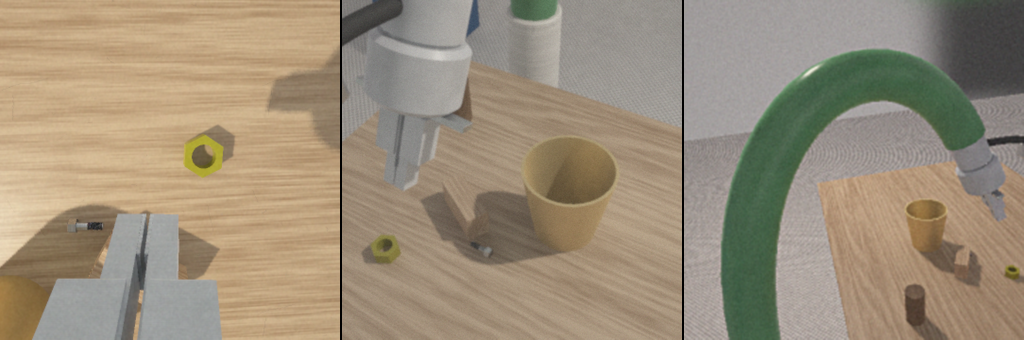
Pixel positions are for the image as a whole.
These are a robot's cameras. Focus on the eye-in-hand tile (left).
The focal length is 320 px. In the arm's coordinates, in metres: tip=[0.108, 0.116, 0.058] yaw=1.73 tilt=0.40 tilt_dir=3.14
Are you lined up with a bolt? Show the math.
Bolt: at (82, 226)
Going straight down, the gripper lands at: (155, 174)
Gap right in the picture ≈ -0.051 m
Gap up in the picture ≈ -0.035 m
Picture right, in the arm's axes = (cos(yaw), sin(yaw)) = (cos(1.73), sin(1.73)) = (-0.159, 0.987)
Picture up, in the arm's axes = (-sin(yaw), cos(yaw)) = (-0.987, -0.159)
Move = gap right × picture right + gap up × picture up = -0.051 × (-0.159, 0.987) + (-0.035) × (-0.987, -0.159) = (0.043, -0.045) m
New position = tip + move = (0.108, 0.116) + (0.043, -0.045) = (0.151, 0.071) m
Distance to move = √(0.043² + (-0.045)²) = 0.062 m
Lined up (within 0.02 m)? 0.062 ≥ 0.02, so no
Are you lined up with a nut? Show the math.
Nut: at (211, 163)
Going straight down, the gripper lands at: (155, 174)
Gap right in the picture ≈ 0.039 m
Gap up in the picture ≈ 0.010 m
Picture right, in the arm's axes = (cos(yaw), sin(yaw)) = (cos(1.73), sin(1.73)) = (-0.159, 0.987)
Picture up, in the arm's axes = (-sin(yaw), cos(yaw)) = (-0.987, -0.159)
Move = gap right × picture right + gap up × picture up = 0.039 × (-0.159, 0.987) + 0.010 × (-0.987, -0.159) = (-0.016, 0.037) m
New position = tip + move = (0.108, 0.116) + (-0.016, 0.037) = (0.092, 0.153) m
Distance to move = √((-0.016)² + 0.037²) = 0.040 m
Lined up (within 0.02 m)? 0.040 ≥ 0.02, so no
